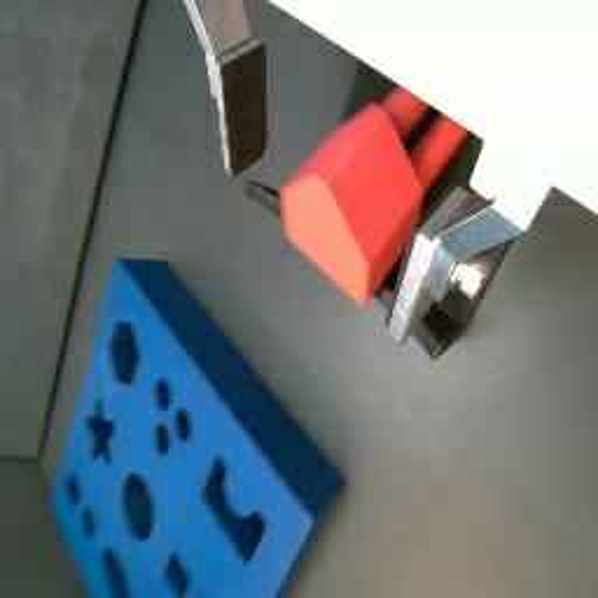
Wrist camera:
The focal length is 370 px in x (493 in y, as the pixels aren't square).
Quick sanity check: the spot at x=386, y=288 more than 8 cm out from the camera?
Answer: Yes.
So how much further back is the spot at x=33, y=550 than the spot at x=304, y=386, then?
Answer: 16.0 cm.
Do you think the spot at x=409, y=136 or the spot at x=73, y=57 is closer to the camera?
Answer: The spot at x=409, y=136.
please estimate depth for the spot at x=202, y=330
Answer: 30.0 cm.
